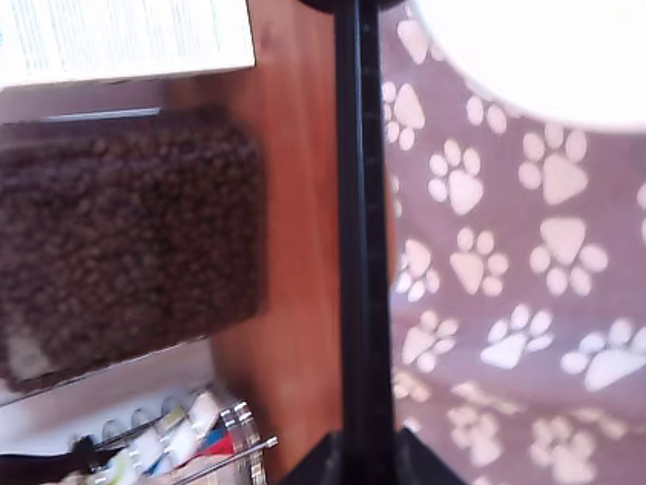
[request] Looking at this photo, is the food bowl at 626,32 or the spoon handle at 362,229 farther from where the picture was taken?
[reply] the food bowl
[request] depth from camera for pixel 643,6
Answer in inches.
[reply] around 6.8 in
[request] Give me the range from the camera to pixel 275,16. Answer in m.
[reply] around 0.402 m
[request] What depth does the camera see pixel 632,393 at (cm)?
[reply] around 23.3 cm
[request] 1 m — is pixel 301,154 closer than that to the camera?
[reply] yes
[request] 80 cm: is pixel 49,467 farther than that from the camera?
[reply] no
